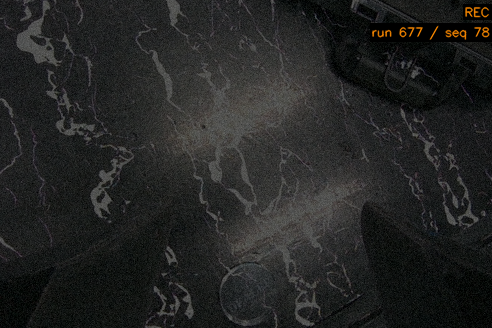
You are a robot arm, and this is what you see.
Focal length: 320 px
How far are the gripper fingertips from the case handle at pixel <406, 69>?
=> approx 29.8cm
